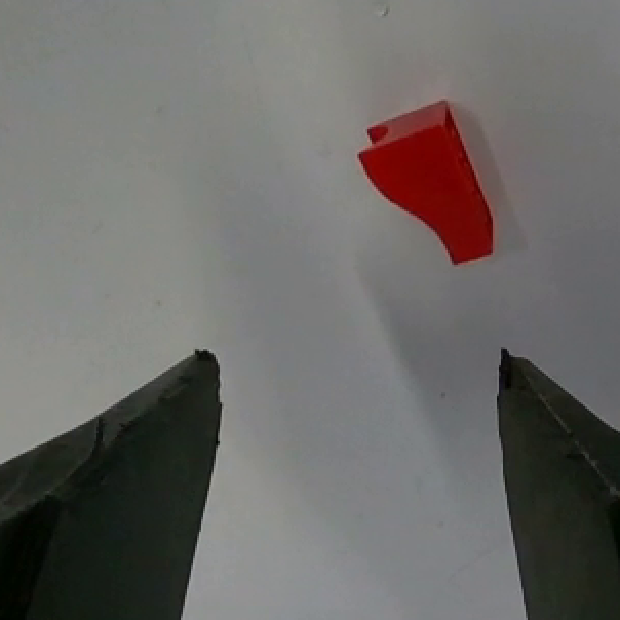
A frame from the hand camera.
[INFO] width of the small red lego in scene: 0.018 m.
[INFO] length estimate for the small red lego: 0.034 m.
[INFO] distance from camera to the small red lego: 0.169 m.
